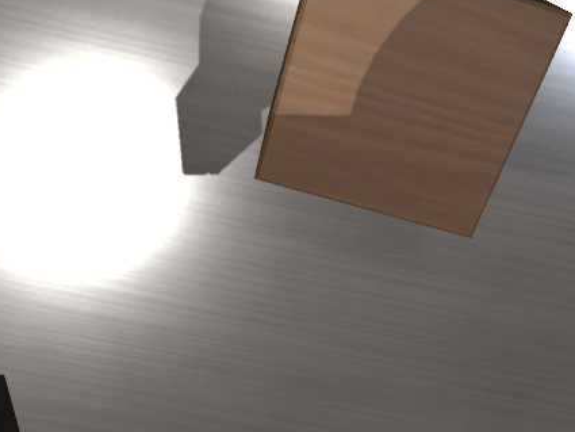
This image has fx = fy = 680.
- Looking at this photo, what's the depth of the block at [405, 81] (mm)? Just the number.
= 109
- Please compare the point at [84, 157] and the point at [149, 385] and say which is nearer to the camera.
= point at [84, 157]
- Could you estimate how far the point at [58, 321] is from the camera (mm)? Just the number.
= 181
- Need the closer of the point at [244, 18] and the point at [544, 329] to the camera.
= point at [244, 18]
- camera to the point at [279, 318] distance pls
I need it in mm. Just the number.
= 177
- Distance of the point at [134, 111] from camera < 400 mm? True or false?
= True.
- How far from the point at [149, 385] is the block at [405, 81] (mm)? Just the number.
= 119
